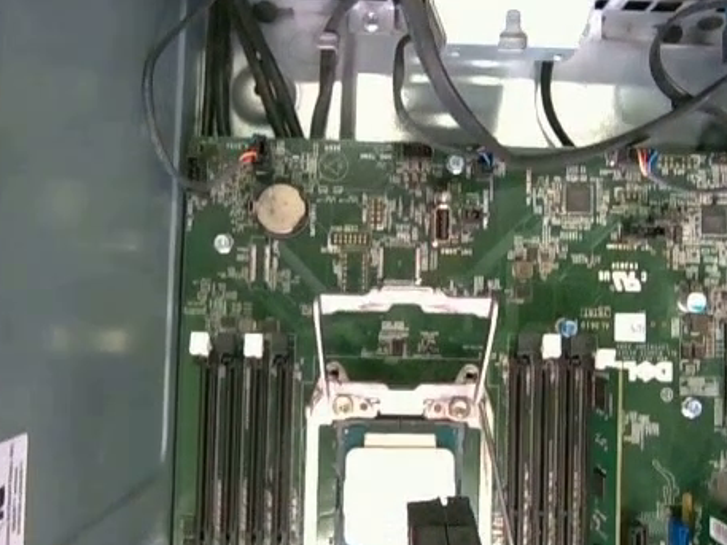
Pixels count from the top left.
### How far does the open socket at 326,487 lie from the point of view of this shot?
Approx. 255 mm

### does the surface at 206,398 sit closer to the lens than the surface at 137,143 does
No

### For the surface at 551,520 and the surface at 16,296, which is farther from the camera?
The surface at 551,520

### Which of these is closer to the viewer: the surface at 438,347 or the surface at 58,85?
The surface at 58,85

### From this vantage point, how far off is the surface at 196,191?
Approx. 264 mm

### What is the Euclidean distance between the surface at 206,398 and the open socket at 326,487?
Approx. 60 mm

